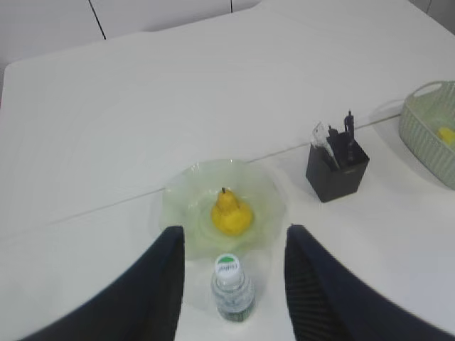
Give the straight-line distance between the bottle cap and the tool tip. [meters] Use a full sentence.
The gap between the jaw tips and the bottle cap is about 0.31 m.

